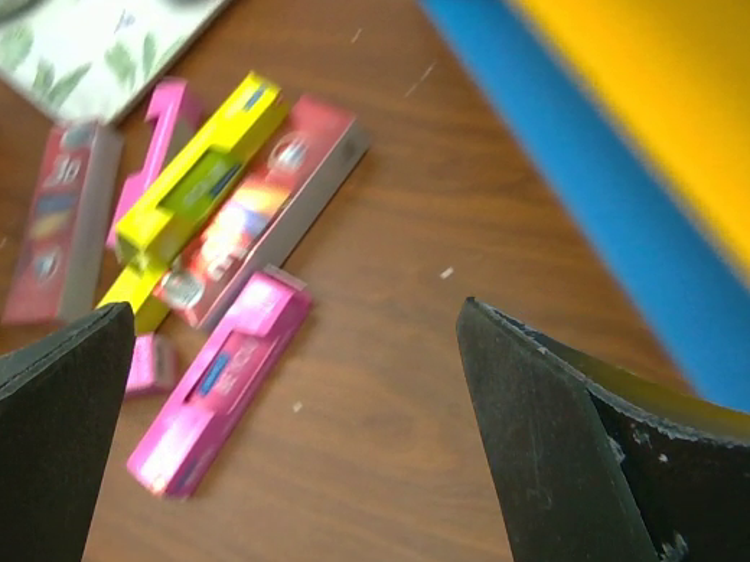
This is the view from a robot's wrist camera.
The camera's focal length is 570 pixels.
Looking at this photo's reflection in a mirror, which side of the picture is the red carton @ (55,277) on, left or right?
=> right
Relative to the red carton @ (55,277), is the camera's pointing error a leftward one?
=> no
